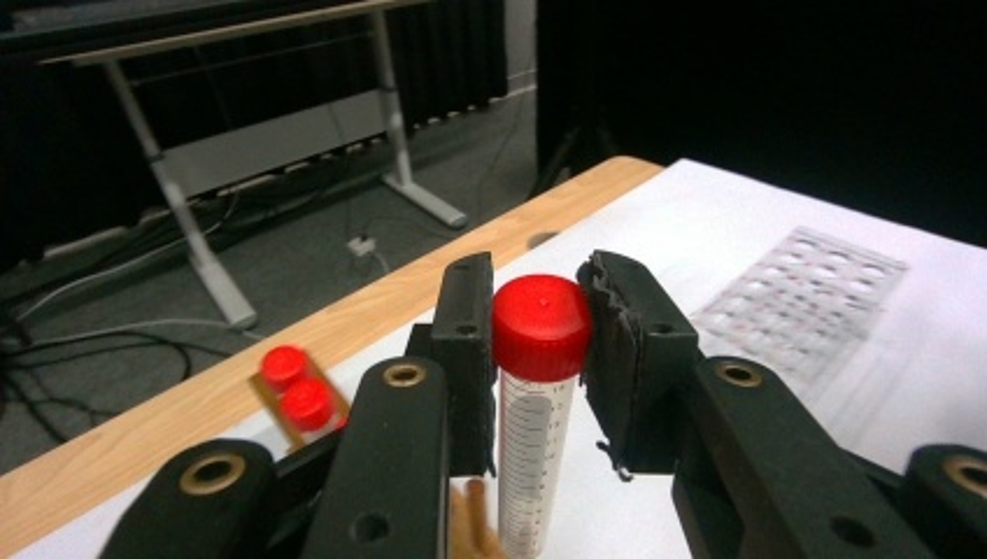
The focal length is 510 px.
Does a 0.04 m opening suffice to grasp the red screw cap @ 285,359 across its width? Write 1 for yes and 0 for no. 1
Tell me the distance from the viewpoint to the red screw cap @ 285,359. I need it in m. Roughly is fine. 0.23
